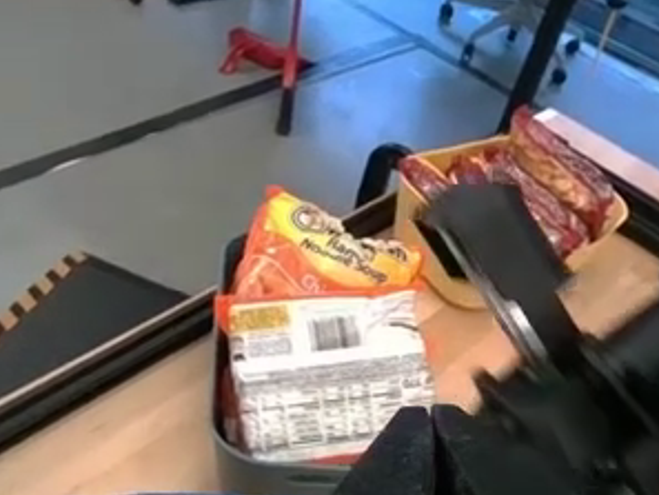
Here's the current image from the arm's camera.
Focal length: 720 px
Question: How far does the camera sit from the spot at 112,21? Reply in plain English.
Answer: About 2.76 meters from the camera.

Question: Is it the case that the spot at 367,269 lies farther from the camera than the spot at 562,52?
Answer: No.

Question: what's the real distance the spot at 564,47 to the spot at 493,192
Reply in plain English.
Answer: Looks like 3.47 meters.

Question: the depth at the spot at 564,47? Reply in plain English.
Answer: 3.37 meters from the camera.

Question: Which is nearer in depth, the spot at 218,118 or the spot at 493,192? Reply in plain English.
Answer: That's the spot at 493,192.

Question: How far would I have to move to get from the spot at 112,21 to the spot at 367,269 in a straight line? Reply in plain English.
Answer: That's roughly 2.56 meters.

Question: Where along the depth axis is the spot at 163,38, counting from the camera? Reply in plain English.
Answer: I'd estimate 2.74 meters.

